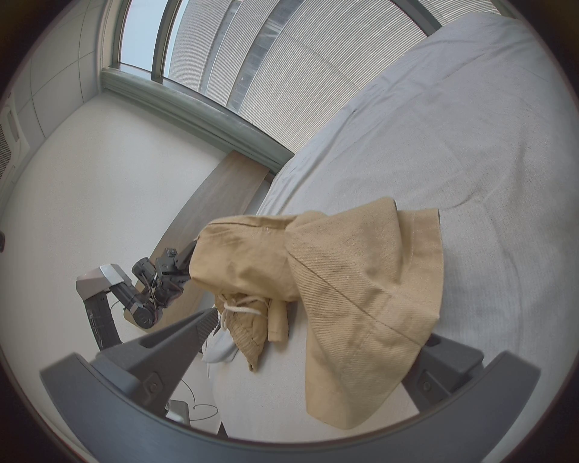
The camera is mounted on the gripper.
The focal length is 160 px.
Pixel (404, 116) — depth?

approximately 23 cm

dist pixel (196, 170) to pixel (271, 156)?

approximately 64 cm

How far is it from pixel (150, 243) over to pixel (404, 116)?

approximately 130 cm

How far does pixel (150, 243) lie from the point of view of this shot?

approximately 80 cm

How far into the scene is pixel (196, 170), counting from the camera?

approximately 111 cm

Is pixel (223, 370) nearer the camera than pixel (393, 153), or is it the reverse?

pixel (393, 153)

